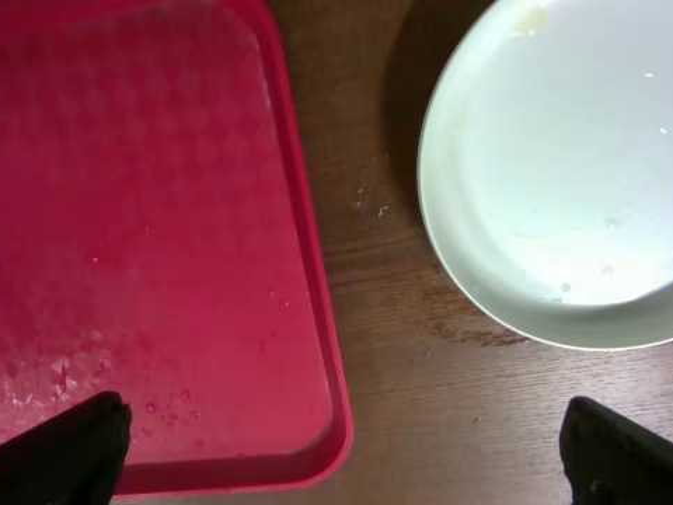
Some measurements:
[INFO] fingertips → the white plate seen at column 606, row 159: 207 mm.
